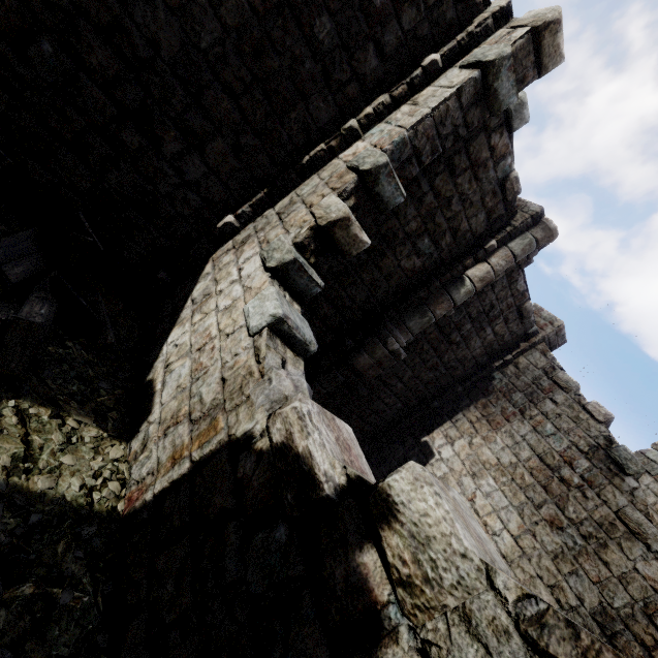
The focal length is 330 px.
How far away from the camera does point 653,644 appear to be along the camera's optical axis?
6748 mm

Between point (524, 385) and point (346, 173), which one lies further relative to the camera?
point (524, 385)

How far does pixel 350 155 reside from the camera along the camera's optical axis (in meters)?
5.54

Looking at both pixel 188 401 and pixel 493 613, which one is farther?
pixel 188 401

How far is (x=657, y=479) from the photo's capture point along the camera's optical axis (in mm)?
11612

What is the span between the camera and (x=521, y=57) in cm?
512

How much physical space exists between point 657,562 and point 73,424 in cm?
1148

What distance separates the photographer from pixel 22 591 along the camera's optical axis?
7.58 ft

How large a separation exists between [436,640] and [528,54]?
7228mm

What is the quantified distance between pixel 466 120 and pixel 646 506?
9657 millimetres

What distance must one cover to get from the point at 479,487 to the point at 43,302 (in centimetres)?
1104

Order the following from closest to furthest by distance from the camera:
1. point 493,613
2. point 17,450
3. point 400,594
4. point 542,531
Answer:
point 493,613
point 400,594
point 17,450
point 542,531

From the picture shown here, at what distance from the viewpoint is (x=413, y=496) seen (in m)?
1.95

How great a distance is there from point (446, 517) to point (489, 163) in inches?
301

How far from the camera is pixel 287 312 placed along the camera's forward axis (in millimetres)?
3983

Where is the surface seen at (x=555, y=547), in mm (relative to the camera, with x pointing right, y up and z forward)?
(5656, -5489, 8269)

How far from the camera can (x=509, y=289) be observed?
9829mm

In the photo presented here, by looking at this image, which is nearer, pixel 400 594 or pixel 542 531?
pixel 400 594

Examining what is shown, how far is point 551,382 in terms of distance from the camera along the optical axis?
10519 millimetres

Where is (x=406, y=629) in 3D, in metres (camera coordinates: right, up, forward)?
(0.39, -1.51, 1.66)

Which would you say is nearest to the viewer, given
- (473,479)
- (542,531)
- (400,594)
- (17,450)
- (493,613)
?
(493,613)

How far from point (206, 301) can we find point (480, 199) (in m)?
6.53

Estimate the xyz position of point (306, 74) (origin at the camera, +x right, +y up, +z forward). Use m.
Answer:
(-0.37, 4.03, 5.26)
